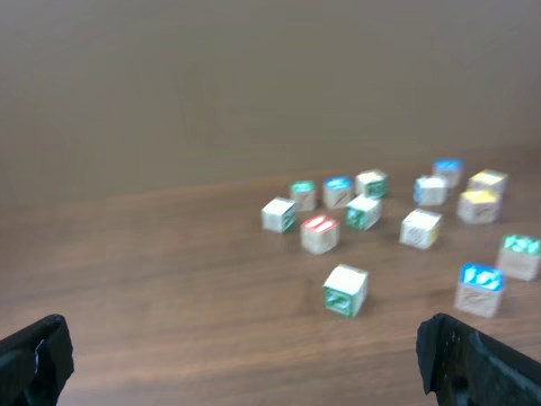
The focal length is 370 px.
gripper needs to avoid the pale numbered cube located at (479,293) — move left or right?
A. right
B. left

B.

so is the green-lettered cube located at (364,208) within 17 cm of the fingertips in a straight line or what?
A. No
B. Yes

A.

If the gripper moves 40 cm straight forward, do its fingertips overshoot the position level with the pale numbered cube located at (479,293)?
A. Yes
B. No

A.

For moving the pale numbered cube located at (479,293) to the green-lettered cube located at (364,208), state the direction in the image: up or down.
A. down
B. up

B.

